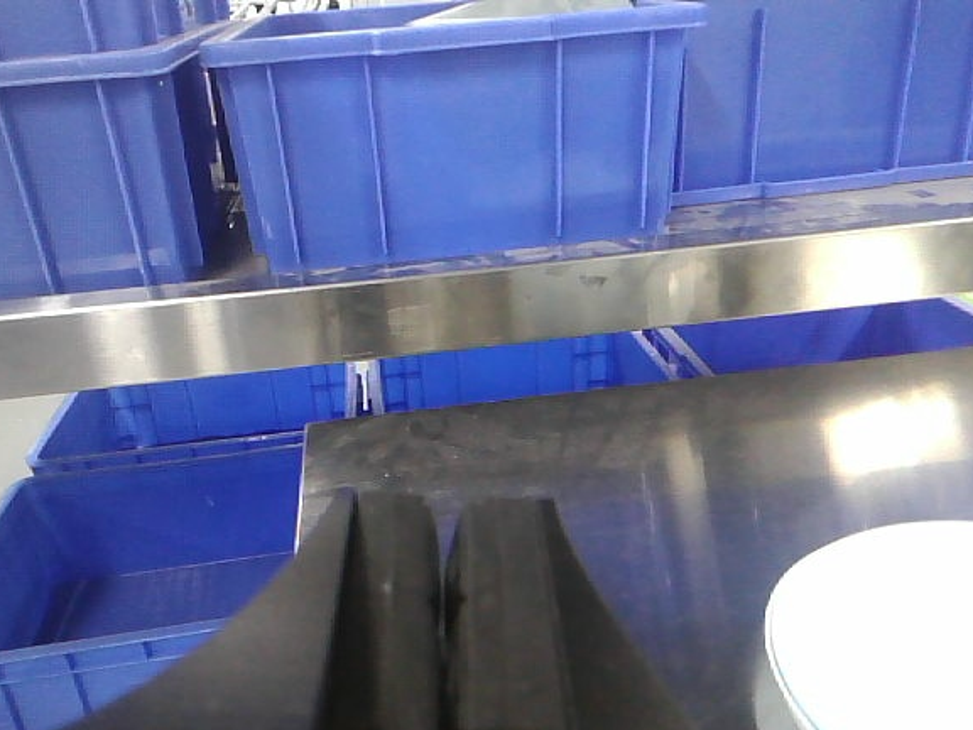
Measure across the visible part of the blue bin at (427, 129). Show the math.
True span ≈ 32.5 cm
Edge pixels: (235, 153), (678, 98)
Span in pixels = √((678 − 235)² + (153 − 98)²) = 446 px
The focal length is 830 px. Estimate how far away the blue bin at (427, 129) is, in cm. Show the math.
Depth = focal length × true span / span in pixels = 830 × 32.5 / 446 = 60.5 cm
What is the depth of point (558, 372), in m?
1.278
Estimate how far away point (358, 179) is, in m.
0.606
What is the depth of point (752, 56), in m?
0.696
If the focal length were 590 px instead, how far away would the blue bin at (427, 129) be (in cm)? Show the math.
Depth = focal length × true span / span in pixels = 590 × 32.5 / 446 = 43.0 cm
